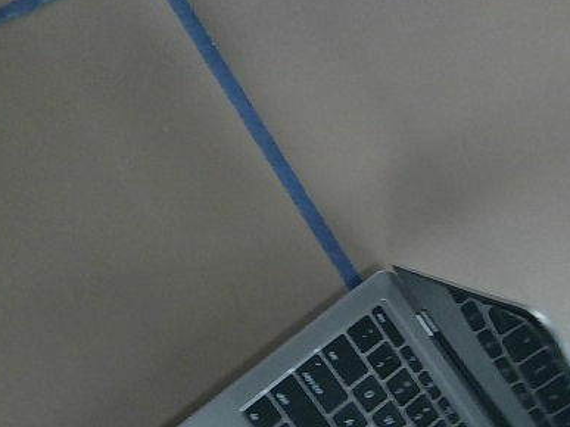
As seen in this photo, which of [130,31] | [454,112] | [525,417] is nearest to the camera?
[525,417]

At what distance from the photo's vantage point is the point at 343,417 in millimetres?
383

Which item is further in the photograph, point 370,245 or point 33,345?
point 370,245

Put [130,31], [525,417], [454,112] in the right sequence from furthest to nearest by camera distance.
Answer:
[454,112], [130,31], [525,417]

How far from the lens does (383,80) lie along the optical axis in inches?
16.43

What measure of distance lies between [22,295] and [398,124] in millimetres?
233

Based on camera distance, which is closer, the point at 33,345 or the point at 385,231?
the point at 33,345

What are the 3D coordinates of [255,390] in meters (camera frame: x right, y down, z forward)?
(-0.017, 0.099, 0.377)

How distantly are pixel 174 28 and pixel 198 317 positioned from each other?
162 millimetres

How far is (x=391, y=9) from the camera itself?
423mm

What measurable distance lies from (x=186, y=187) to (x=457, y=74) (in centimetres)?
18.1

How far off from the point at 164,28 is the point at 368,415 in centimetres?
24.8

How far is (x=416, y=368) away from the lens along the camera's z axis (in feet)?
1.295

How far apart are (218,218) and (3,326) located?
0.125m

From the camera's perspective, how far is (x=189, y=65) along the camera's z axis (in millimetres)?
395

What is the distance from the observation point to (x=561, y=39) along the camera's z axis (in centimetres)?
44.6

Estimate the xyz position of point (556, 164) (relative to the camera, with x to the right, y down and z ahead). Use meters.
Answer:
(0.173, -0.032, 0.435)

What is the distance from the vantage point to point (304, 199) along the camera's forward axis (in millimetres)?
399

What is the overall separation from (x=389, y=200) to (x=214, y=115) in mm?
114

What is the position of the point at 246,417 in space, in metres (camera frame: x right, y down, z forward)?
(-0.021, 0.113, 0.374)

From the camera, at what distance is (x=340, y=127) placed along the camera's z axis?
0.409m

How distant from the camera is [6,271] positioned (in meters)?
0.362

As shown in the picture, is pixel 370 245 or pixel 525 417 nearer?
pixel 525 417
